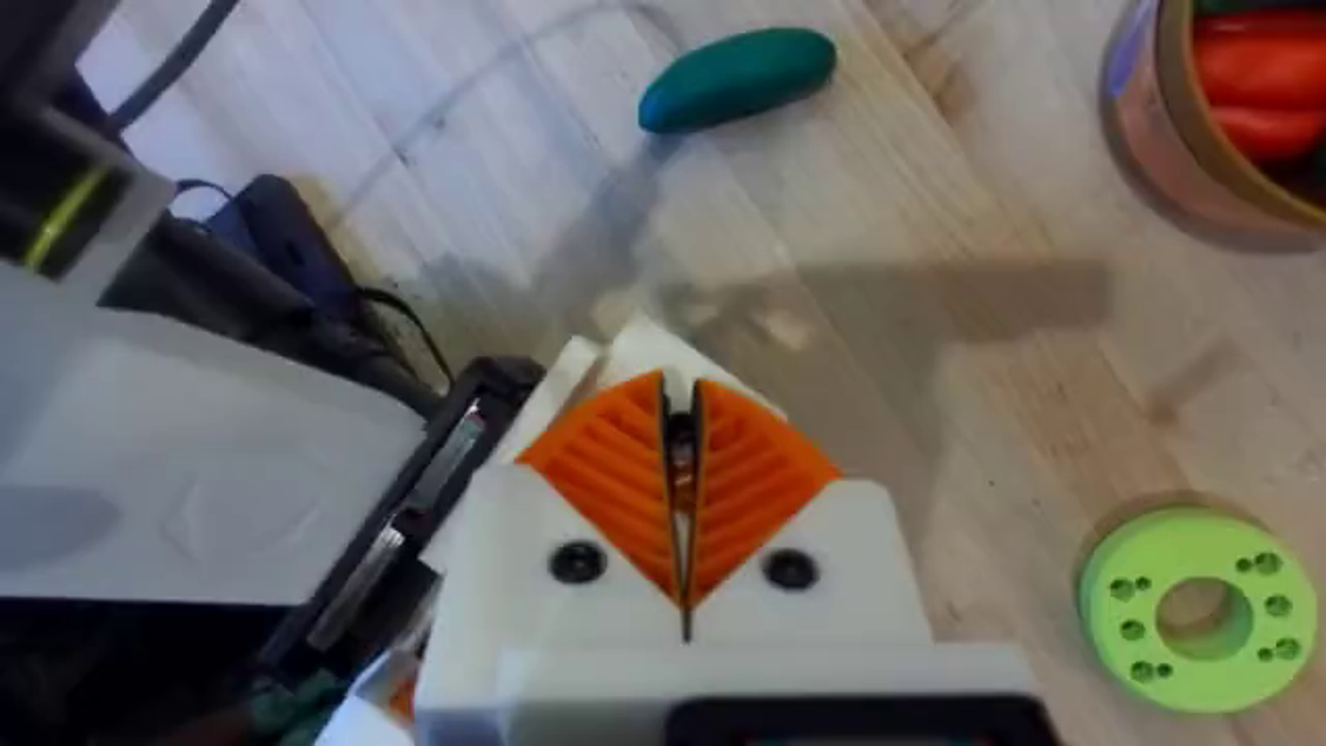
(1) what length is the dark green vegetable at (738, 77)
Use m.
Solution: 0.091
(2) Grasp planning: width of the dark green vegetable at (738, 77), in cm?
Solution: 3.5
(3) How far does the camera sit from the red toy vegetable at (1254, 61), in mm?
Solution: 268
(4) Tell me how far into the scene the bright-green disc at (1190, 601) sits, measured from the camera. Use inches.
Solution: 13.6
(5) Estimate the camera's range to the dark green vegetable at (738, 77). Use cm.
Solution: 32.8
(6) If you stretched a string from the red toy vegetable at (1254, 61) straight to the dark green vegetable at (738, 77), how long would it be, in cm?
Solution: 18.8
